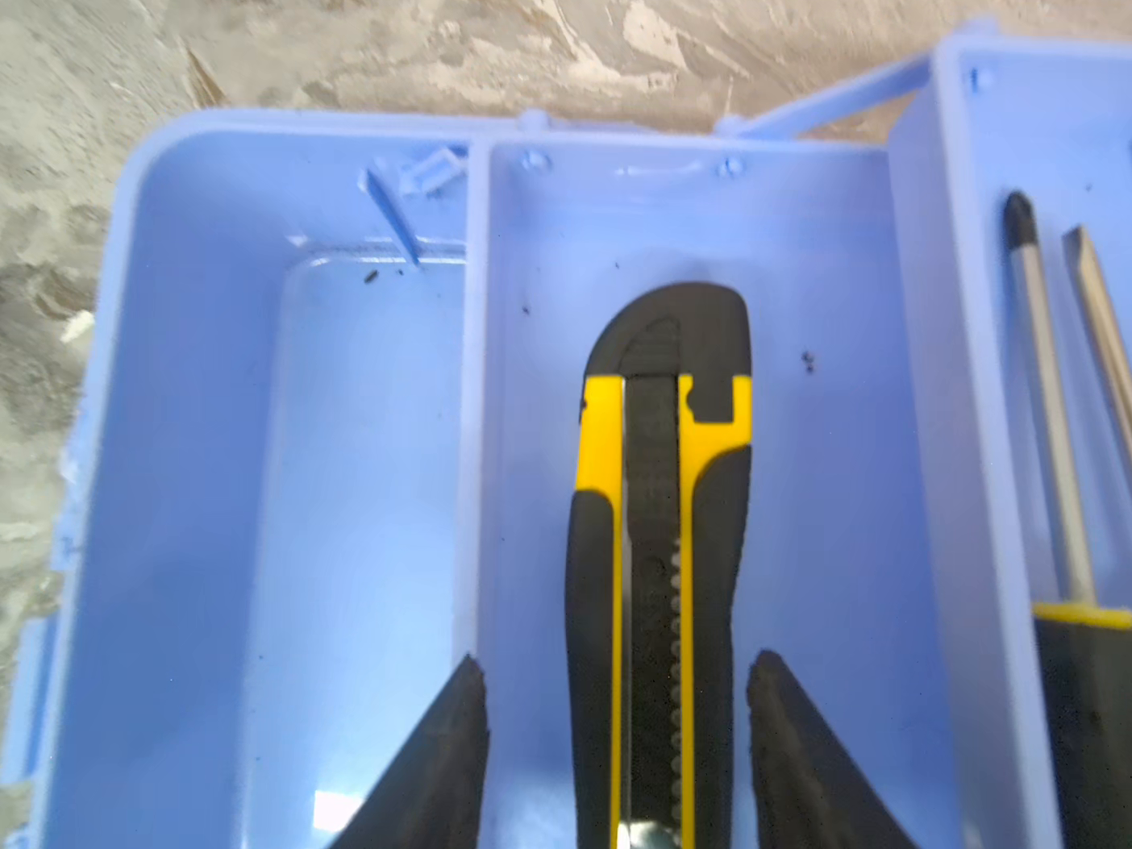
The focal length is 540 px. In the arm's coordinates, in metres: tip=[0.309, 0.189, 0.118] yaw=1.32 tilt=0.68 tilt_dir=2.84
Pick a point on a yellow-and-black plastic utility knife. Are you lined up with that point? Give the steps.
Yellow-and-black plastic utility knife: pixel (656, 515)
Spot straight below the gripper: (596, 663)
Offset right in the image ≈ 0.013 m
Offset up in the image ≈ 0.027 m
Image right, in the arm's axes = (cos(yaw), sin(yaw)) = (cos(1.32), sin(1.32)) = (0.248, 0.969)
Image up, in the arm's axes = (-sin(yaw), cos(yaw)) = (-0.969, 0.248)
Move = offset right × image right + offset up × image up = 0.013 × (0.248, 0.969) + 0.027 × (-0.969, 0.248) = (-0.023, 0.019) m
Target = tip + move = (0.309, 0.189) + (-0.023, 0.019) = (0.286, 0.208) m
Length of the move = √((-0.023)² + 0.019²) = 0.030 m
Lined up (within 0.02 m)? 0.030 ≥ 0.02, so no
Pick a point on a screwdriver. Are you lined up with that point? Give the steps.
Screwdriver: pixel (1119, 807)
Spot straight below the gripper: (596, 663)
Offset right in the image ≈ 0.074 m
Offset up in the image ≈ -0.011 m
Image right, in the arm's axes = (cos(yaw), sin(yaw)) = (cos(1.32), sin(1.32)) = (0.248, 0.969)
Image up, in the arm's axes = (-sin(yaw), cos(yaw)) = (-0.969, 0.248)
Move = offset right × image right + offset up × image up = 0.074 × (0.248, 0.969) + (-0.011) × (-0.969, 0.248) = (0.029, 0.069) m
Target = tip + move = (0.309, 0.189) + (0.029, 0.069) = (0.338, 0.258) m
Length of the move = √(0.029² + 0.069²) = 0.075 m
Lined up (within 0.02 m)? 0.075 ≥ 0.02, so no
